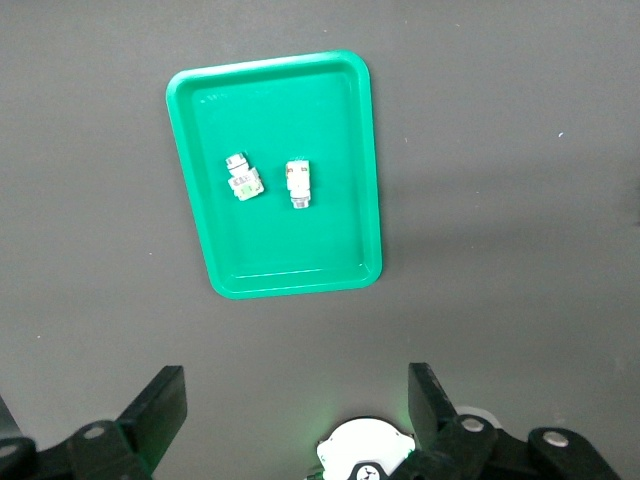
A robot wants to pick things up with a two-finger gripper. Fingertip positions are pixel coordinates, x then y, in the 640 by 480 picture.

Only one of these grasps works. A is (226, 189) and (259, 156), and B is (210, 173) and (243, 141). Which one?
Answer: A

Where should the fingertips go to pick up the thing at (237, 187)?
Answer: [[226, 182], [263, 166]]

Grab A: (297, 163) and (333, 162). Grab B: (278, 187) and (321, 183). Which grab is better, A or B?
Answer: B

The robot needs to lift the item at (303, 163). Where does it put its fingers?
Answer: [[282, 183], [317, 182]]

